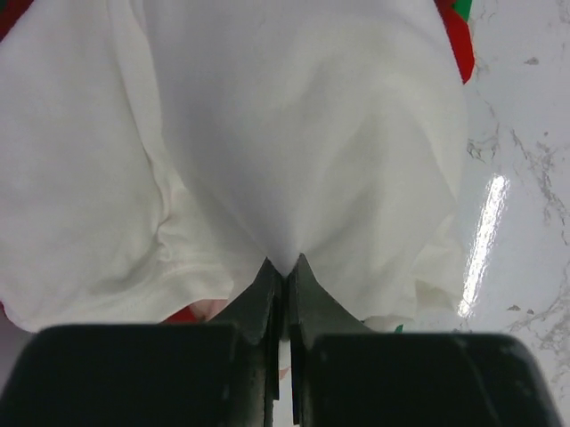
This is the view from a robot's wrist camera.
I want to know how far the surface at x=200, y=36 is from the camera. Tell me briefly.
About 15.0 cm from the camera.
The surface at x=389, y=31 further away than the surface at x=443, y=264?
no
What's the distance from my viewpoint to the surface at x=54, y=213? Tell me briefly.
It's 15.4 cm away.
distance camera the surface at x=134, y=214
Tell me briefly.
It's 17.1 cm away.
the depth at the surface at x=360, y=251? Tell me briefly.
Close to 17.4 cm.
At what distance from the camera does the surface at x=300, y=231 appear? Tell me briefly.
Close to 15.4 cm.
Based on this photo, what's the distance between the surface at x=300, y=231 and the surface at x=200, y=36? Tell me briefly.
Close to 9.5 cm.
